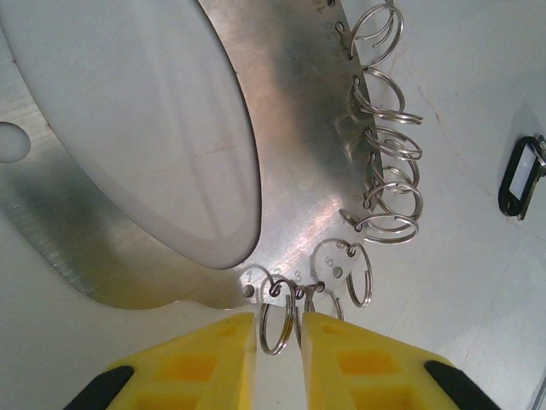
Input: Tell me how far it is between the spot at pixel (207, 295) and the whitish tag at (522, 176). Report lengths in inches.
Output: 7.5
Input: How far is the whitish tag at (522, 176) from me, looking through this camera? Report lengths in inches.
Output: 7.5
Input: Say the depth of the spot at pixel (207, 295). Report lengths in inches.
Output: 4.0
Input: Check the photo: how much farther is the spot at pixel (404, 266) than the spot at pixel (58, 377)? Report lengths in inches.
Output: 2.5
